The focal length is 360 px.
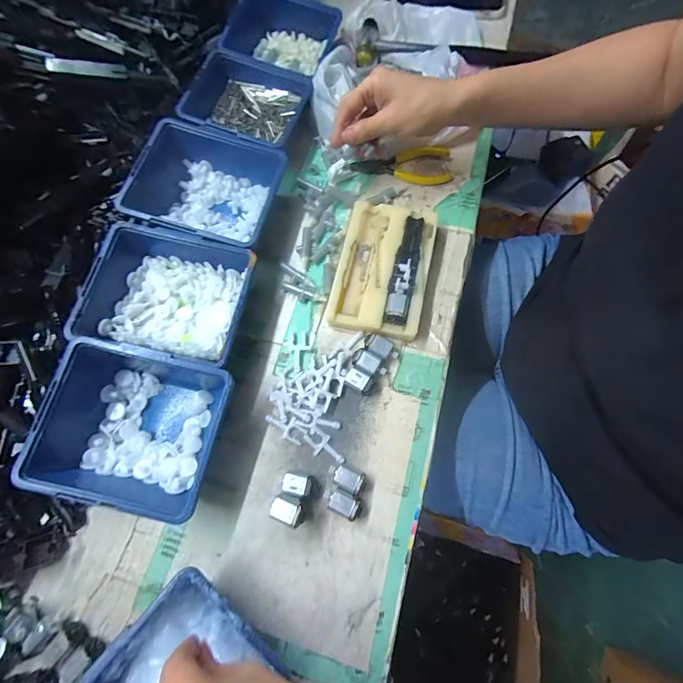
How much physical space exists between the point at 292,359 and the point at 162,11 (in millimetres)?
476

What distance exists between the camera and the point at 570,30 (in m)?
1.52

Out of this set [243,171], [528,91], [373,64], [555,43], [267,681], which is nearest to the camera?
[267,681]

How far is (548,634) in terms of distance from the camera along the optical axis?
0.84m

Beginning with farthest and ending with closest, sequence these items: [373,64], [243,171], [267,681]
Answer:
1. [373,64]
2. [243,171]
3. [267,681]

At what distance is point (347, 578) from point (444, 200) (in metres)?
0.39

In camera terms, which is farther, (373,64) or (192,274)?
(373,64)

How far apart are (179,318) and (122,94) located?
0.977ft

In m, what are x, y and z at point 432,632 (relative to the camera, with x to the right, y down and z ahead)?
(0.147, 0.468, 0.574)

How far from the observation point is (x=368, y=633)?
0.28 m

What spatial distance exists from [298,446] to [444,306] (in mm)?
198

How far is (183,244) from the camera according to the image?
35.0 cm

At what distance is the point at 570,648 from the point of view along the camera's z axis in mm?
818

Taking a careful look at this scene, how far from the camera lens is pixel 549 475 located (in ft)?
1.18

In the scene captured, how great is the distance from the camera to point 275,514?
0.934 ft

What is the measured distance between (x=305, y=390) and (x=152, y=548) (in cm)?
18.8

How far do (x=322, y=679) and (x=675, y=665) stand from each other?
94.2 cm

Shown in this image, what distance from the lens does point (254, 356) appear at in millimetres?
356

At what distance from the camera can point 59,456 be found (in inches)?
13.10

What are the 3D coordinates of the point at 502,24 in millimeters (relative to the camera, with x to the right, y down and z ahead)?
(219, -430, 484)

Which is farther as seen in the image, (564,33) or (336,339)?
(564,33)

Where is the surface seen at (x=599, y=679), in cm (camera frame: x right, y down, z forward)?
(55.6, 72.8, 77.0)

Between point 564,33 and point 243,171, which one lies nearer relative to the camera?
point 243,171
